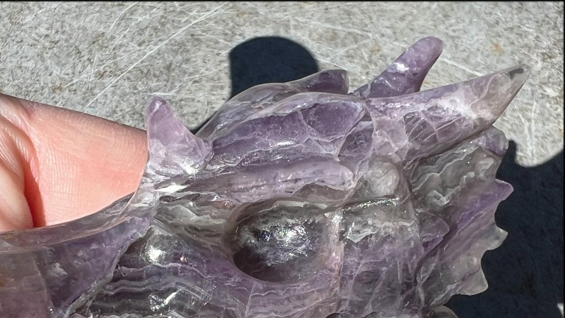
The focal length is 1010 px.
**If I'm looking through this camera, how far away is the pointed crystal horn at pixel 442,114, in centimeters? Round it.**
Roughly 19 cm

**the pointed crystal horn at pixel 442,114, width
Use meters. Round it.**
Roughly 0.01 m

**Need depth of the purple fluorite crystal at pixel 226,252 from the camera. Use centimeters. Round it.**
Roughly 19 cm

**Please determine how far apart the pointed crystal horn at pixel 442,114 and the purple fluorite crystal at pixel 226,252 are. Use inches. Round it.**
Roughly 2 in

